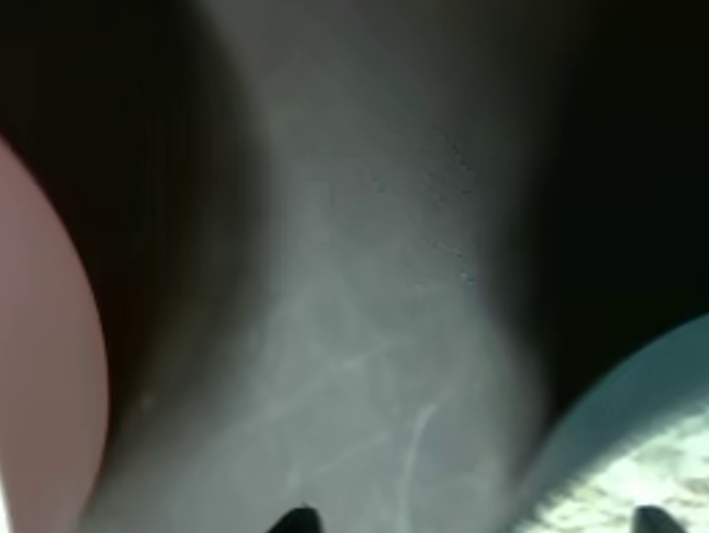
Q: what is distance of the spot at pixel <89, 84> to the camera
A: 13.4 cm.
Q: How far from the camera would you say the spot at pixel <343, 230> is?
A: 13.1 cm.
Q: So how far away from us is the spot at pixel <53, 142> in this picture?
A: 13.8 cm.
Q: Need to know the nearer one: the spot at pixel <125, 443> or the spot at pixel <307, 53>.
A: The spot at pixel <307, 53>.
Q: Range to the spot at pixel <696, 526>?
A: 12.3 cm.
